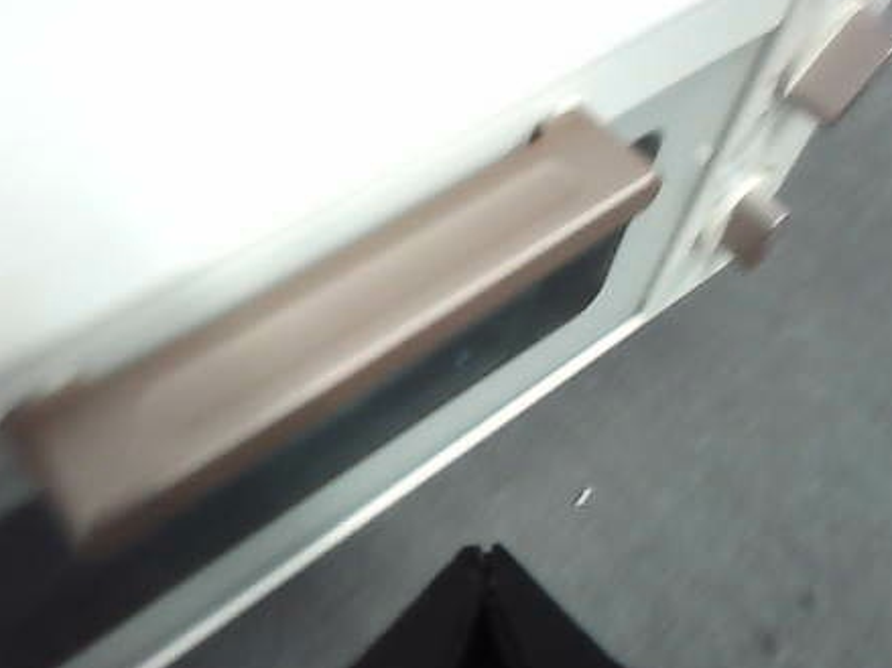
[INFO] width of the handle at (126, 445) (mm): 27
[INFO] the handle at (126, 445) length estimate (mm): 135
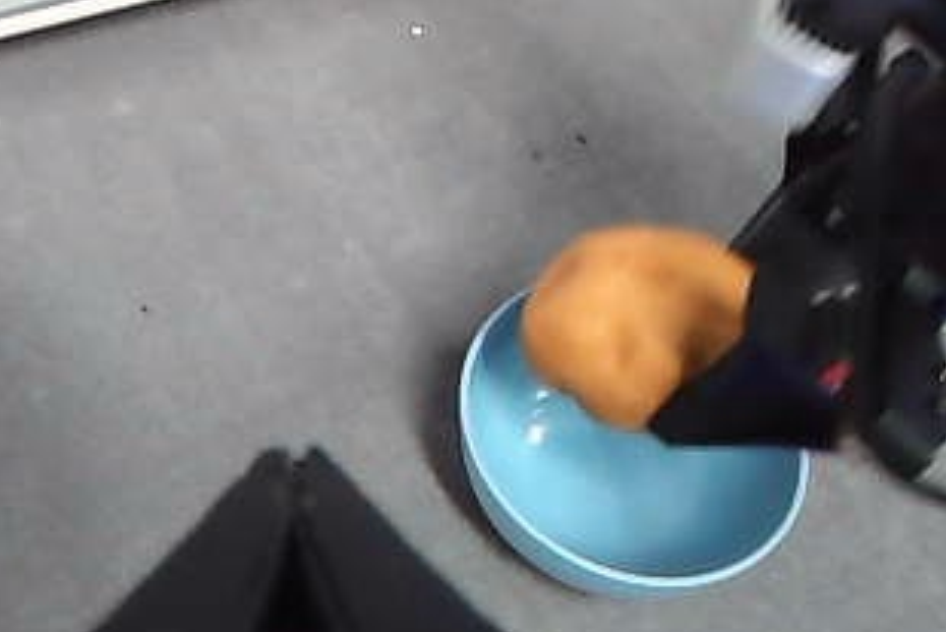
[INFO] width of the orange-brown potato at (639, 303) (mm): 60
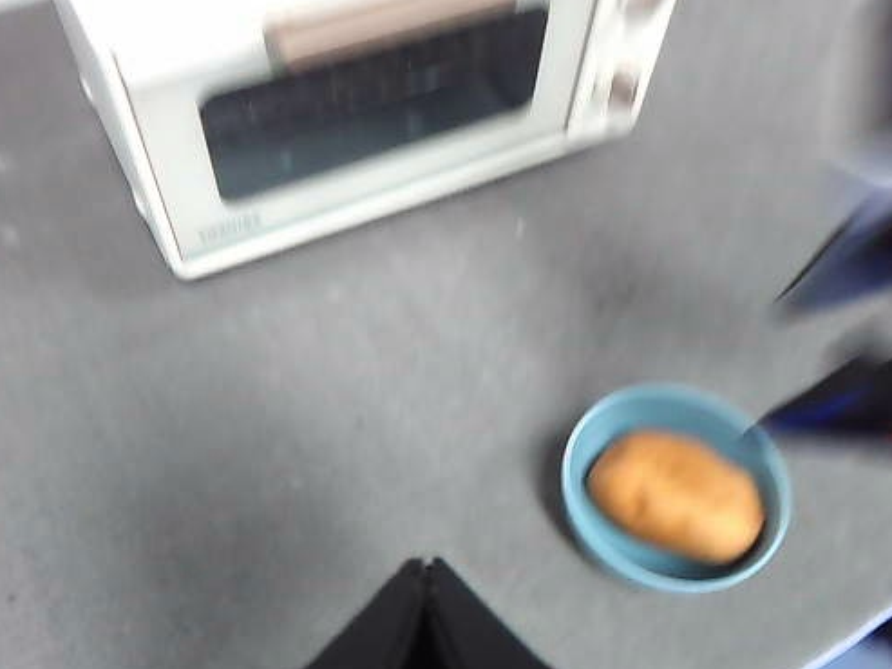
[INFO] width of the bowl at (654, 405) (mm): 121
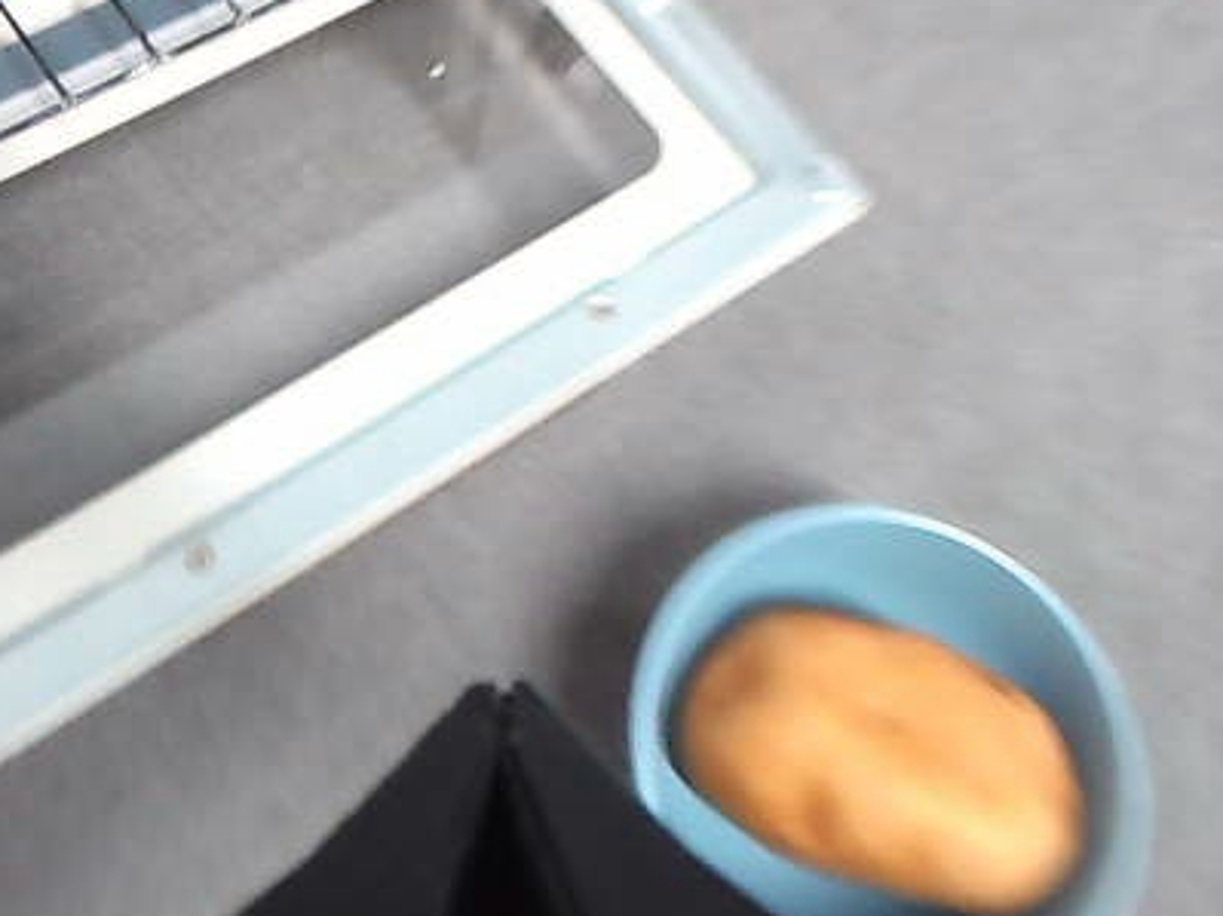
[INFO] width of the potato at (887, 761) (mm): 59
